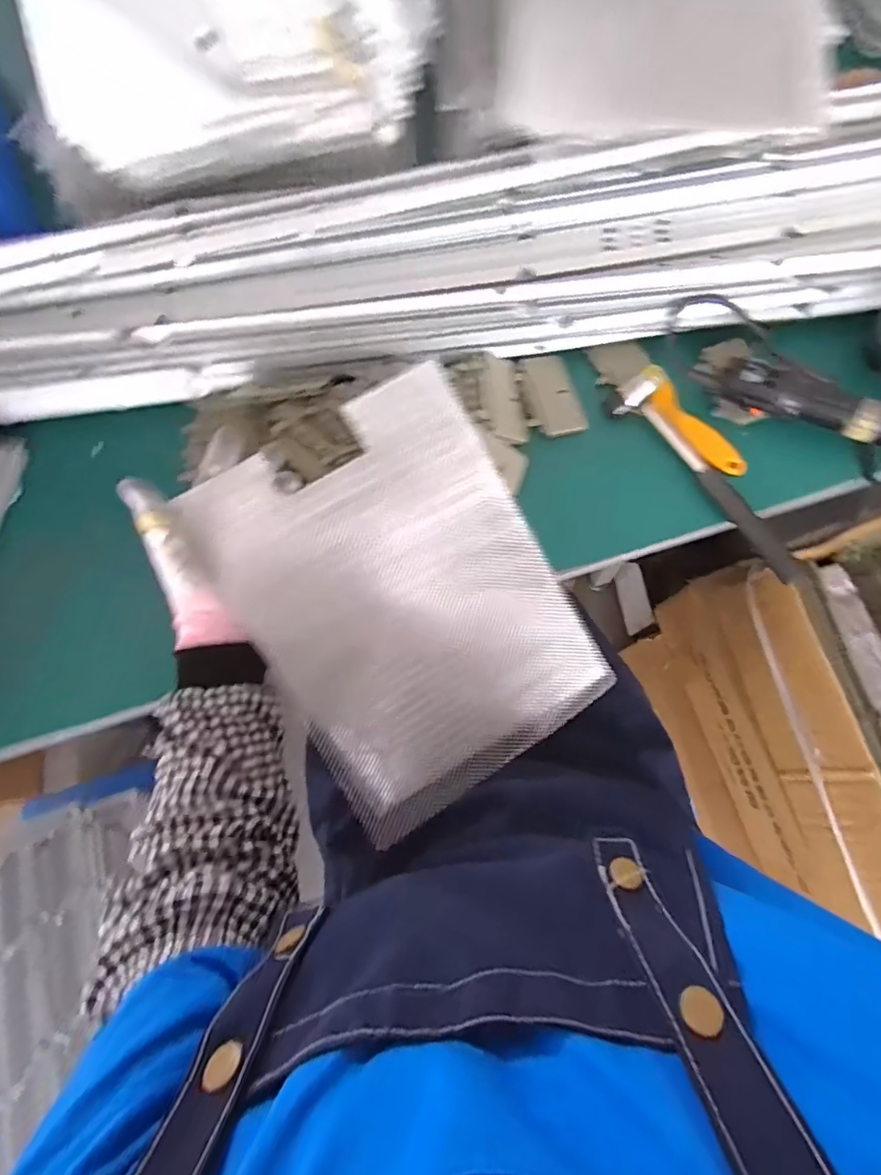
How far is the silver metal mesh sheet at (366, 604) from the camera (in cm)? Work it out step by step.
Edge pixels: (259, 453), (453, 803)
Physical size ≈ 34.5 cm
Apparent size = √((453 - 259)² + (803 - 453)²) = 400 px
Focal length ≈ 530 px
Distance from the camera = focal length · physical size / apparent size = 530 · 34.5 / 400 = 45.7 cm
